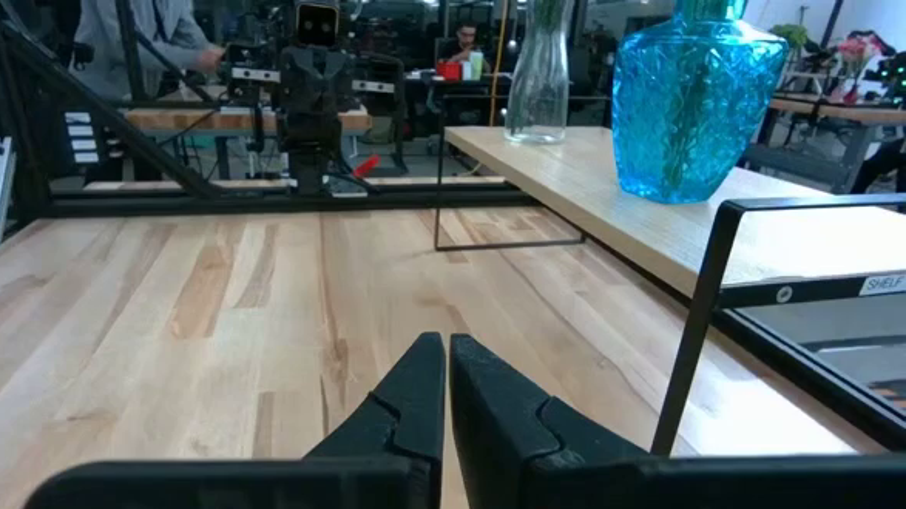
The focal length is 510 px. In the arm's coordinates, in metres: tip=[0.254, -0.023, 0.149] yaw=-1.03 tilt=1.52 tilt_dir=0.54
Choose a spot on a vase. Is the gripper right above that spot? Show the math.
Vase: pixel (698, 70)
Where the gripper would land: below the picture
Gap right in the picture ≈ 0.145 m
Gap up in the picture ≈ 0.195 m
Picture right, in the arm's axes = (cos(yaw), sin(yaw)) = (cos(-1.03), sin(-1.03)) = (0.515, -0.857)
Picture up, in the arm's axes = (-sin(yaw), cos(yaw)) = (0.857, 0.515)
Move = gap right × picture right + gap up × picture up = 0.145 × (0.515, -0.857) + 0.195 × (0.857, 0.515) = (0.242, -0.024) m
New position = tip + move = (0.254, -0.023) + (0.242, -0.024) = (0.496, -0.047) m
Length of the move = √(0.242² + (-0.024)²) = 0.243 m
Lined up (within 0.02 m)? 0.243 ≥ 0.02, so no
